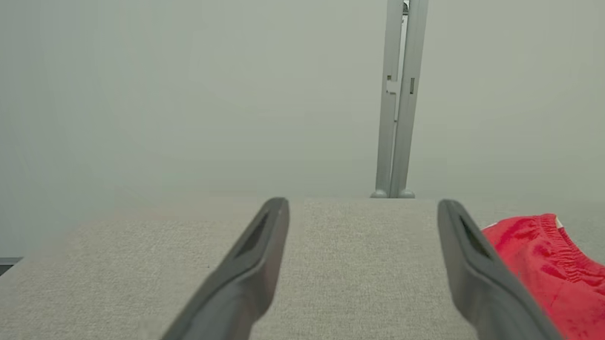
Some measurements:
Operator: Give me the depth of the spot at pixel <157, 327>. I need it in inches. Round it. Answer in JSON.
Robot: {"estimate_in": 12}
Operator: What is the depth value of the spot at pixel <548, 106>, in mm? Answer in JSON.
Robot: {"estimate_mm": 753}
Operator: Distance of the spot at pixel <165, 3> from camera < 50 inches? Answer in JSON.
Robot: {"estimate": true}
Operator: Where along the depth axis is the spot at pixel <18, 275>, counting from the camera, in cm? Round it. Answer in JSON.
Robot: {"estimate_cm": 40}
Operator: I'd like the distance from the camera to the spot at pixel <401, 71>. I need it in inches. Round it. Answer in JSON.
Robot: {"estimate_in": 30}
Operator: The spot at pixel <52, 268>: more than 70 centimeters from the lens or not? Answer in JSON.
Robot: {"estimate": false}
